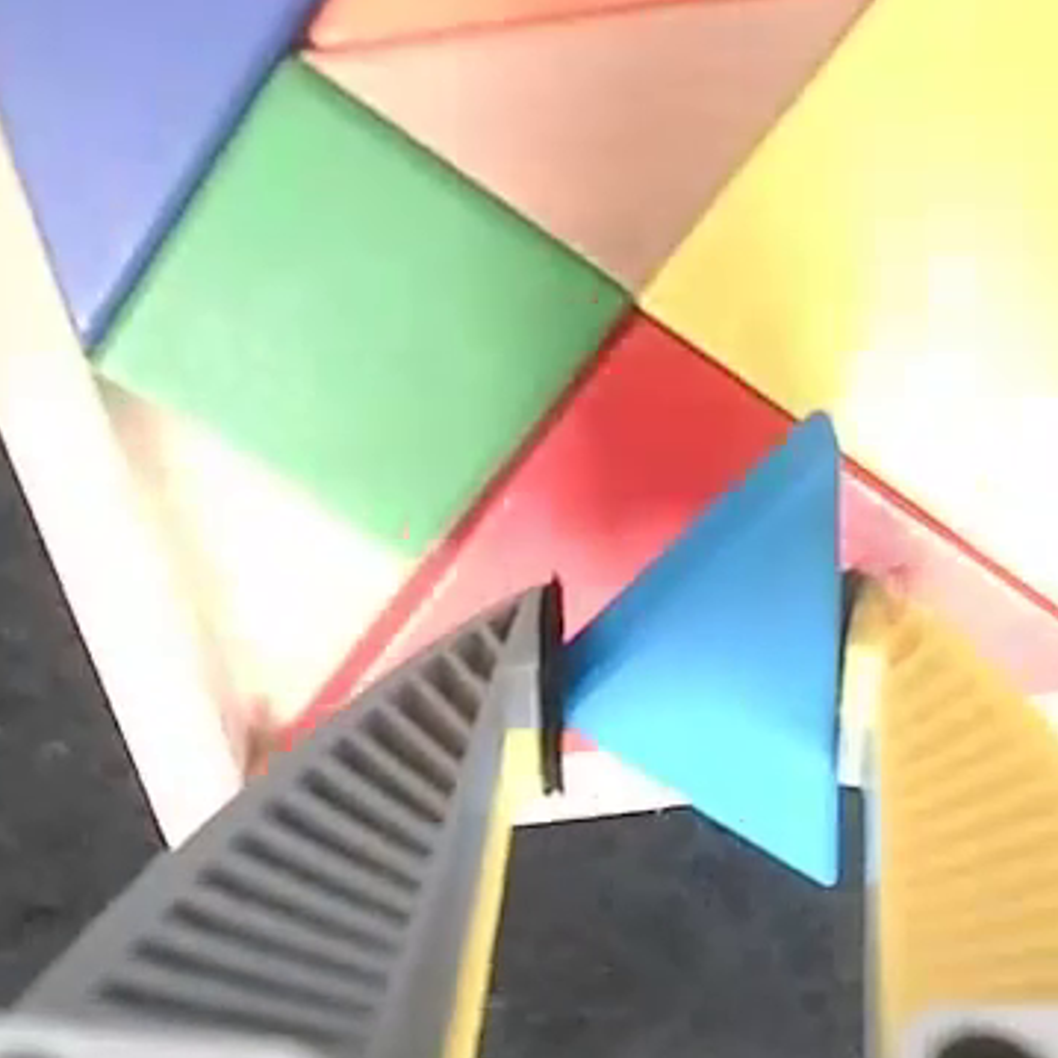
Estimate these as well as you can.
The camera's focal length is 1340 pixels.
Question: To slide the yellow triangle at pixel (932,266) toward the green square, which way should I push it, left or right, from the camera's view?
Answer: left

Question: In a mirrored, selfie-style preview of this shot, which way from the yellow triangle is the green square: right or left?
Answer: right

